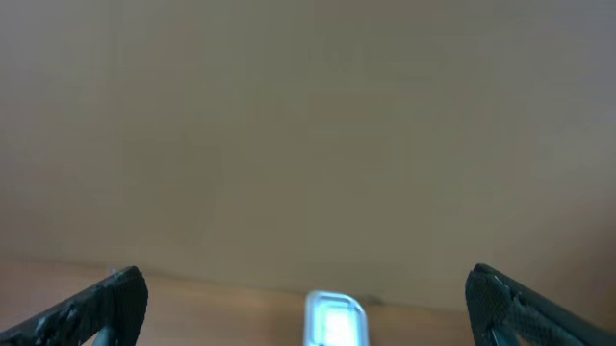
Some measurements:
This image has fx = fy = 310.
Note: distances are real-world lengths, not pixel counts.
A straight line from the spot at x=392, y=121 to the spot at x=403, y=270 would be 312 mm long.
Measured from the camera, the spot at x=392, y=121 is 455 mm away.
The spot at x=176, y=61 appears at a camera distance of 404 mm.
Looking at the spot at x=403, y=270 and the spot at x=218, y=105, what sits nearer the lens is the spot at x=218, y=105.
The photo places the spot at x=439, y=263 at a depth of 601 mm.
